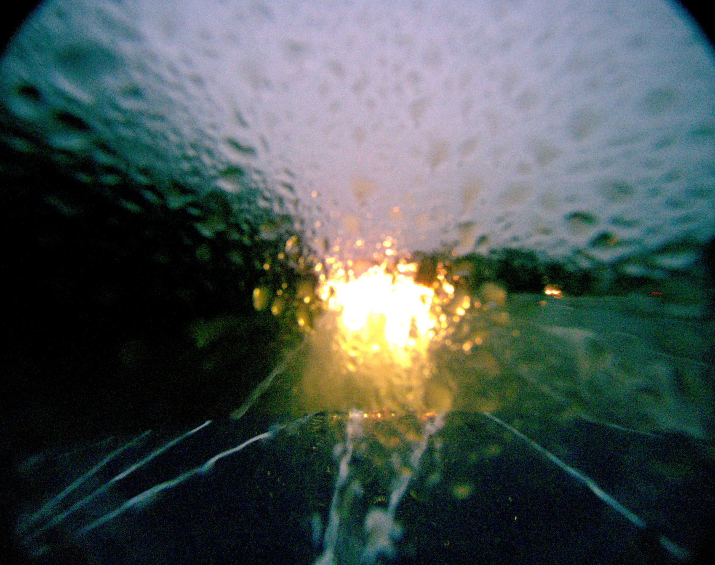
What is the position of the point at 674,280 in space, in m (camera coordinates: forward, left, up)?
(48.84, -61.29, 0.86)

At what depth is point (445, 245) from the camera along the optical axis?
57647 mm

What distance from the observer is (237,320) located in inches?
537

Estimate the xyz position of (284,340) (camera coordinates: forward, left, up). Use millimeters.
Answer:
(7533, 2223, -1663)

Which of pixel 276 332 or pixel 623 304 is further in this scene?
pixel 623 304

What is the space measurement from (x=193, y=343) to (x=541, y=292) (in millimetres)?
47176

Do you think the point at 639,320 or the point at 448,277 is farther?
the point at 448,277

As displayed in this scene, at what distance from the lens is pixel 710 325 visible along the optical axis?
305 inches

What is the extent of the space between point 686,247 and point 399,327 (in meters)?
64.9

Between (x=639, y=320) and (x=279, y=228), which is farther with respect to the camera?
(x=279, y=228)

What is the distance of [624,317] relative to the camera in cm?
1032

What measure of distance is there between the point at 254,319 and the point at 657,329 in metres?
16.1

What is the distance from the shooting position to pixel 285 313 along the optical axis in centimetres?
1483

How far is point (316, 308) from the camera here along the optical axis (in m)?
16.7

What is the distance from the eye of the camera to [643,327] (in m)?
8.17

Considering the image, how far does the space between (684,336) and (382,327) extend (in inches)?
333

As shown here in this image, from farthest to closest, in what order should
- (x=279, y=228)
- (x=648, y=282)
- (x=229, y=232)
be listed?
(x=648, y=282), (x=279, y=228), (x=229, y=232)

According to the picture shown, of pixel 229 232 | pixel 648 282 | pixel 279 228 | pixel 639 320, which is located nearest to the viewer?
pixel 639 320

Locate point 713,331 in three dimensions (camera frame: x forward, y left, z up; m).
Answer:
(7.47, -10.54, -1.37)

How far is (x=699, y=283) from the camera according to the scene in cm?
4313

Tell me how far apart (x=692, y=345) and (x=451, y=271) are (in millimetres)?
45339

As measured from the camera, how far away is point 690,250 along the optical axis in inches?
1691

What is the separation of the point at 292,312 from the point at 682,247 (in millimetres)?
66583
